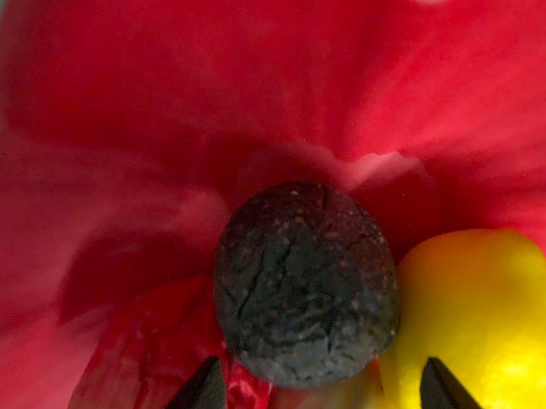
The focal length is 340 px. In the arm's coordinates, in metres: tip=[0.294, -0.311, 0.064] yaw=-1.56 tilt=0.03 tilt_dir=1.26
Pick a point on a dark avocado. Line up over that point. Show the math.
Dark avocado: at (304, 287)
Where the gripper would land: (318, 375)
Offset right in the image ≈ -0.004 m
Offset up in the image ≈ 0.027 m
Image right, in the arm's axes = (cos(yaw), sin(yaw)) = (cos(-1.56), sin(-1.56)) = (0.011, -1.000)
Image up, in the arm's axes = (-sin(yaw), cos(yaw)) = (1.000, 0.011)
Move = offset right · image right + offset up · image up = -0.004 · (0.011, -1.000) + 0.027 · (1.000, 0.011) = (0.027, 0.004) m
Goal = tip + move = (0.294, -0.311) + (0.027, 0.004) = (0.321, -0.307) m
Length of the move = √(0.027² + 0.004²) = 0.027 m
Lined up before the move (within 0.02 m)? 0.027 ≥ 0.02, so no
